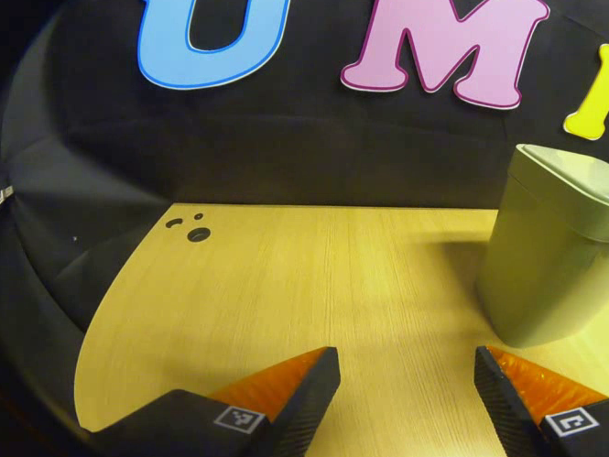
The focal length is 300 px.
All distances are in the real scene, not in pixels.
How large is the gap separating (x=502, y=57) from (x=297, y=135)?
41.0cm

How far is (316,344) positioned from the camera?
0.374m

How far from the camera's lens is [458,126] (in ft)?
1.515

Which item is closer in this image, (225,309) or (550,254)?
(550,254)

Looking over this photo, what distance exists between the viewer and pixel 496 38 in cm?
31.9

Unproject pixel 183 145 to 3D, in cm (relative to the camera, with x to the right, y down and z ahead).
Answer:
(-26.3, -18.4, 55.2)

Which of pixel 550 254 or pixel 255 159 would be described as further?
pixel 255 159

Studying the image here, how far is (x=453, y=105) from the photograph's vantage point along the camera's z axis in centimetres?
43.3

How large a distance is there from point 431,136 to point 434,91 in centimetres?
10.6

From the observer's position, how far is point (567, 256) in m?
0.204

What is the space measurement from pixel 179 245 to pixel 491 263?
1.935ft

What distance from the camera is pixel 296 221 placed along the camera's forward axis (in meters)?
0.648

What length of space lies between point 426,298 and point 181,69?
0.606m

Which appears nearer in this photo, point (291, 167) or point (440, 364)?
point (440, 364)

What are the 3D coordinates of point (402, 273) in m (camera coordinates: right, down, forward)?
(0.168, 0.091, 0.486)

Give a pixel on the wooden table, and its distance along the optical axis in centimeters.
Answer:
(295,297), 45.5 centimeters

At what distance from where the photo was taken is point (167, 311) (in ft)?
1.411

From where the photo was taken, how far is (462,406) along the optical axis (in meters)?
0.256

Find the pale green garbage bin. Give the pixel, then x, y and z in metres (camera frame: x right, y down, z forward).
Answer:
(565,269), at (0.264, 0.054, 0.211)
